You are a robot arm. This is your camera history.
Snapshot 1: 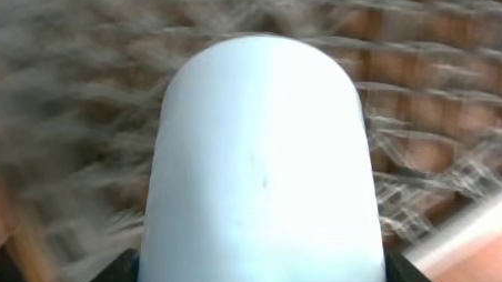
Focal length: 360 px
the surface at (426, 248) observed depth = 11 inches
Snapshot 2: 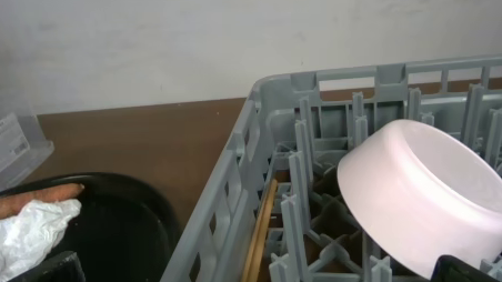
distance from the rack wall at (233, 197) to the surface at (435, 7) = 18 inches
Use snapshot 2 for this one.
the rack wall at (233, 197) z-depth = 11 inches
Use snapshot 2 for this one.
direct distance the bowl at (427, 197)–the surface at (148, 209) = 12 inches
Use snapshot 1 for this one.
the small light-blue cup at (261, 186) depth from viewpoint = 3 inches
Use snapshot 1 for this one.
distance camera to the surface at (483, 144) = 11 inches
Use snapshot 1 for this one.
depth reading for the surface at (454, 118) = 12 inches
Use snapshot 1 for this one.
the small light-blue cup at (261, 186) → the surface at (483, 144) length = 11 inches
